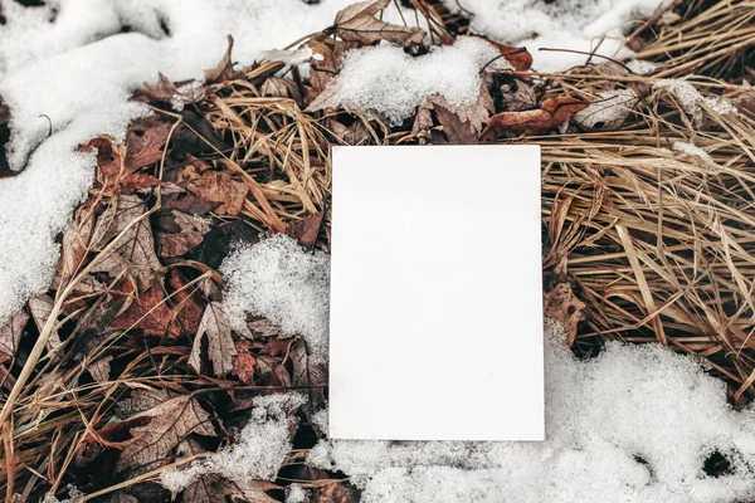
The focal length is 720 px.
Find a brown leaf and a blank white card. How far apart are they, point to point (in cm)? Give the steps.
Brown leaf: pixel (534, 118), depth ≈ 44.0 cm
Blank white card: pixel (436, 294), depth ≈ 44.0 cm
Offset in the image plane ≈ 12.4 cm
Depth offset = 44.0 - 44.0 = 0.0 cm
Total distance = √(offset in the image plane² + depth offset²) = √(12.4² + 0.0²) = 12.4 cm
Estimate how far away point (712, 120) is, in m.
0.448
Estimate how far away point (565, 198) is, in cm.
44.0
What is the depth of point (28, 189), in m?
0.453
